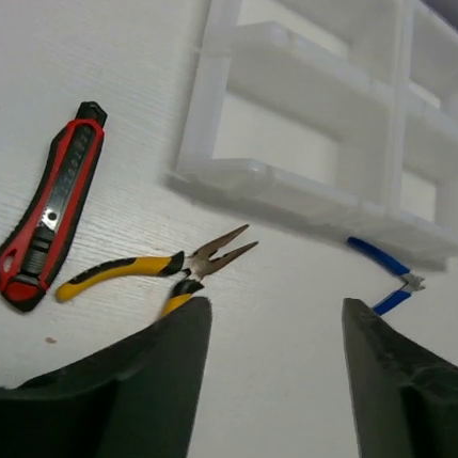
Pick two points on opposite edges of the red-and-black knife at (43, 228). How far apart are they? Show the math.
Real size ≈ 15.7 cm
Endpoints: (6, 301), (104, 112)
Size in pixels = √((104 − 6)² + (301 − 112)²) = 213 px
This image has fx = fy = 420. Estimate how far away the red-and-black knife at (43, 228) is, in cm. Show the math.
Distance from the camera = focal length × real size / size in pixels = 420 × 15.7 / 213 = 31.0 cm
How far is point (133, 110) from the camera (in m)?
0.348
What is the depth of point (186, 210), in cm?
35.9
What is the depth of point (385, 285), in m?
0.465
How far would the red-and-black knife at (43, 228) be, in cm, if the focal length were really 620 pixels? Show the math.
Distance from the camera = focal length × real size / size in pixels = 620 × 15.7 / 213 = 45.7 cm
